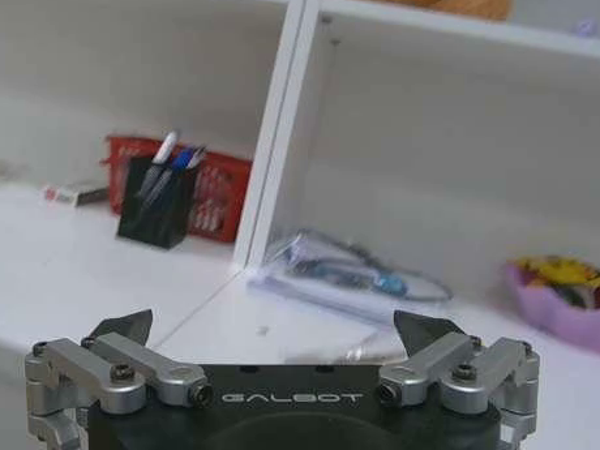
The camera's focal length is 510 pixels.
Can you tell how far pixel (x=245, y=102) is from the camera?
34.1 in
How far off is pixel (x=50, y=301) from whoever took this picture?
16.5 in
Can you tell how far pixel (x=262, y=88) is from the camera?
33.7 in
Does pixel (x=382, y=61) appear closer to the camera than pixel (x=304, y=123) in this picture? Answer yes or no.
no
